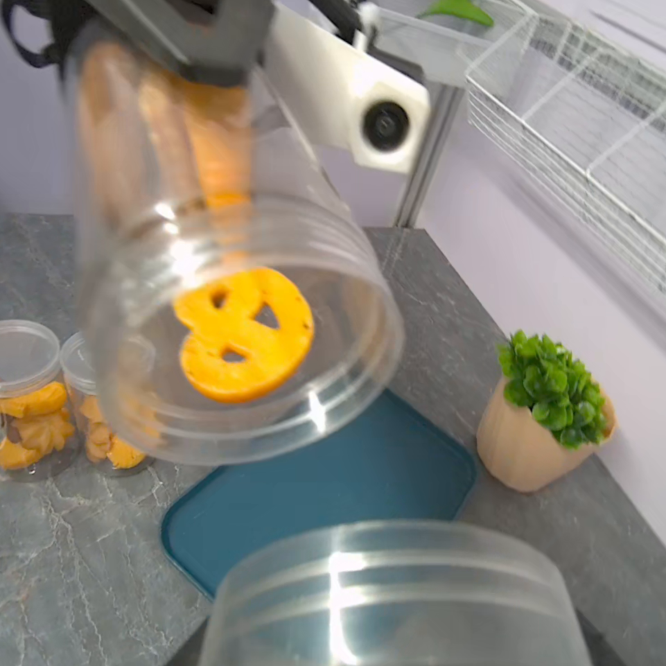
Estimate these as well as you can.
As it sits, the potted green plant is seventeen centimetres tall.
